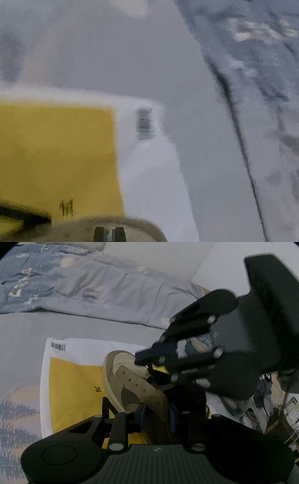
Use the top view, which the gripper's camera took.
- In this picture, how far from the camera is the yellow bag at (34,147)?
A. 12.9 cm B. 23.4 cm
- B
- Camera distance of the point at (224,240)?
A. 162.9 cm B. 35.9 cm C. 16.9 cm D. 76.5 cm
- B
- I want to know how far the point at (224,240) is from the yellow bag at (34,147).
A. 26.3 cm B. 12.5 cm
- A
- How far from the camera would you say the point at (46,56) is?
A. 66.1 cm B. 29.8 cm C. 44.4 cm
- B
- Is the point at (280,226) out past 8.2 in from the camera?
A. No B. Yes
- B
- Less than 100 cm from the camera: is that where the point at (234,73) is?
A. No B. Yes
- B
